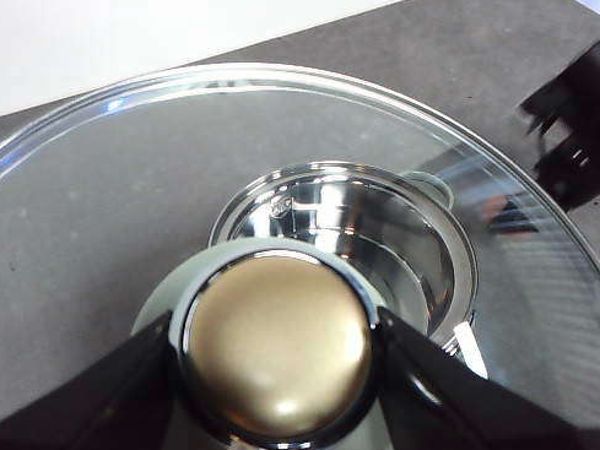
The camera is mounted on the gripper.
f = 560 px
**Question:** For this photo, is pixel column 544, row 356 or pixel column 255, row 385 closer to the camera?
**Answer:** pixel column 255, row 385

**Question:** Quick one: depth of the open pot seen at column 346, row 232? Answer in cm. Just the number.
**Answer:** 51.7

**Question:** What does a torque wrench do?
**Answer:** It tightens a bolt or nut to a set torque.

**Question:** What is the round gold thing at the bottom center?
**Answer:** It is the knob of a glass lid.

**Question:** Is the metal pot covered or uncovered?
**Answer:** Uncovered, seen through glass

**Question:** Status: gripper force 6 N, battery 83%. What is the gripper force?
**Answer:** The gripper force is 6 N.

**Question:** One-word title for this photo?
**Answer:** Cookware

